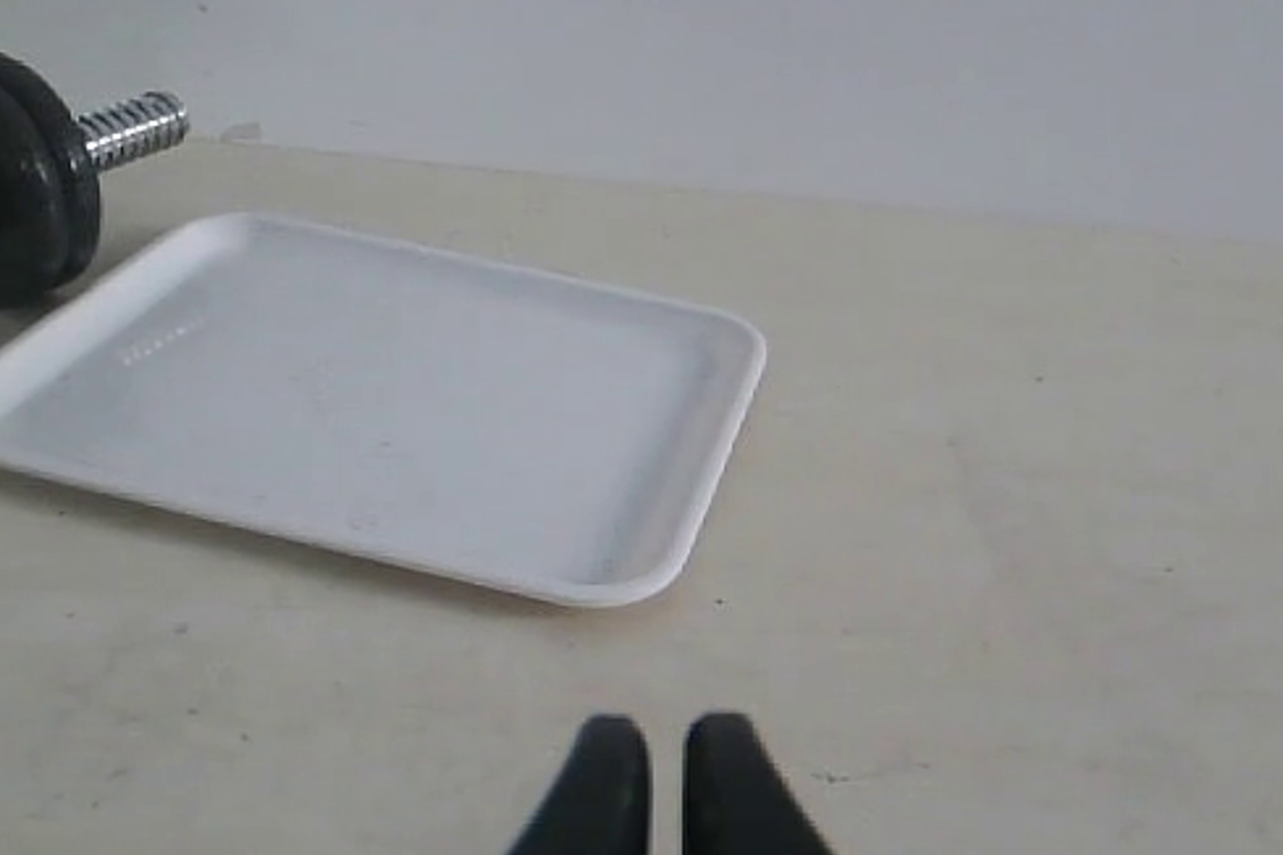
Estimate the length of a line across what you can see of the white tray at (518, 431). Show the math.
Real span ~ 26.1 cm
Opposite edges: (49, 318), (718, 476)
Span in the image = sqrt((718 - 49)**2 + (476 - 318)**2) = 687 px
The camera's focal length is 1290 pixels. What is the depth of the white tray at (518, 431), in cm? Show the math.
Depth = focal length * real span / span in the image = 1290 * 26.1 / 687 = 49.0 cm
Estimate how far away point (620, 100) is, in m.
0.646
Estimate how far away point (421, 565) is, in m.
0.398
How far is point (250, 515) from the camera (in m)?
0.412
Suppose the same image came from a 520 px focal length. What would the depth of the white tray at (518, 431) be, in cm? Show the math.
Depth = focal length * real span / span in the image = 520 * 26.1 / 687 = 19.8 cm
